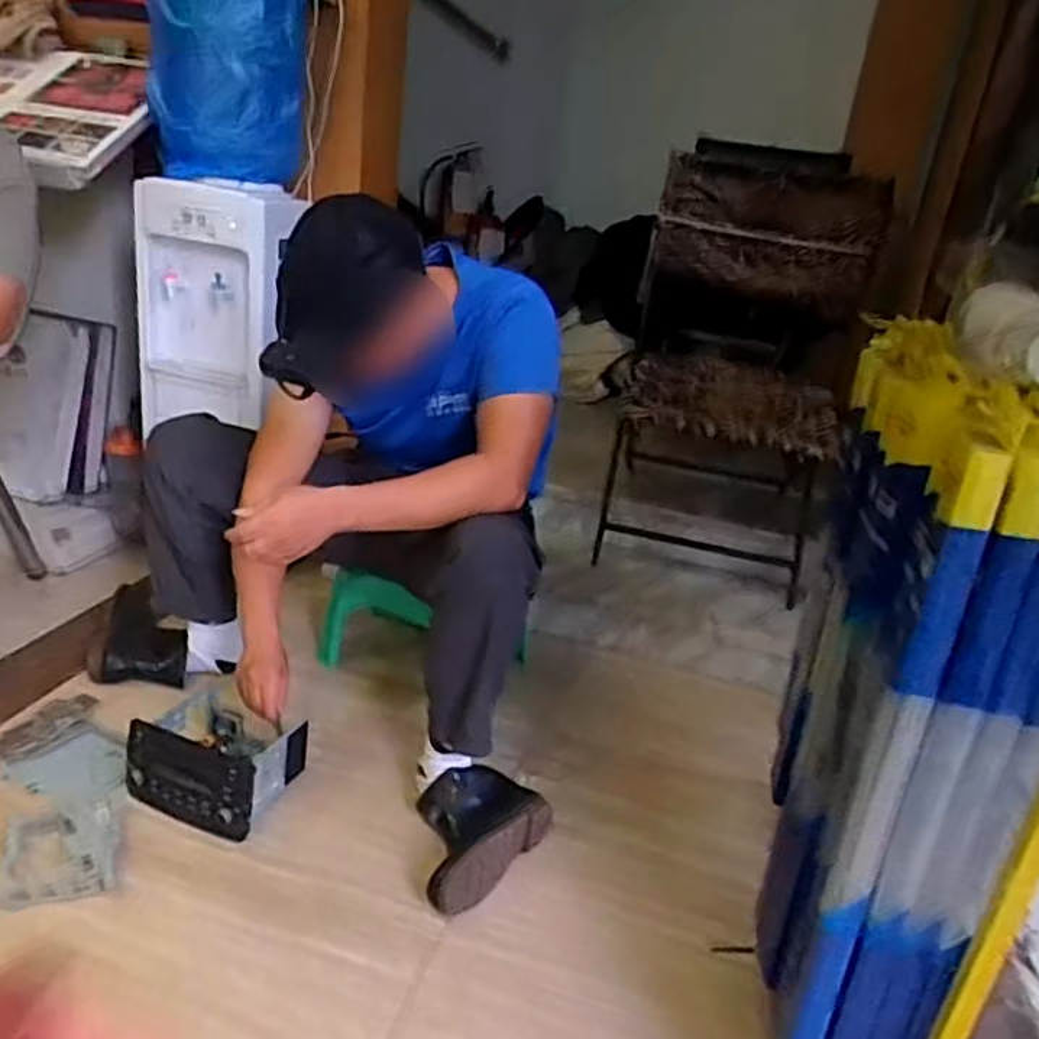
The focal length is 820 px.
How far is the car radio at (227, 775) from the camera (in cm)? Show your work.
Edges: (131, 721), (296, 779)
True size ~ 26.3 cm
Apparent size = sqrt((296 - 131)**2 + (779 - 721)**2) = 175 px
Depth = focal length * true size / apparent size = 820 * 26.3 / 175 = 123.2 cm
